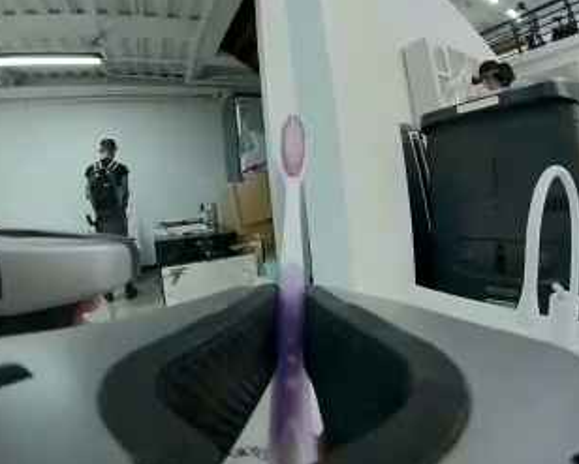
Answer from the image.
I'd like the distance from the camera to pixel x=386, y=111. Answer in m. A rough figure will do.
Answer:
Roughly 0.7 m
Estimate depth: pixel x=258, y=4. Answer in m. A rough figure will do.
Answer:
Roughly 1.4 m
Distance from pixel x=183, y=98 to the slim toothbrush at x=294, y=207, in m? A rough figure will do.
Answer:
Roughly 4.2 m
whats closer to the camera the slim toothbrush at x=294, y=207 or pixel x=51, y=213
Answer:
The slim toothbrush at x=294, y=207
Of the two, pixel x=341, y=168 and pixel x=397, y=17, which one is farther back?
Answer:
Pixel x=397, y=17
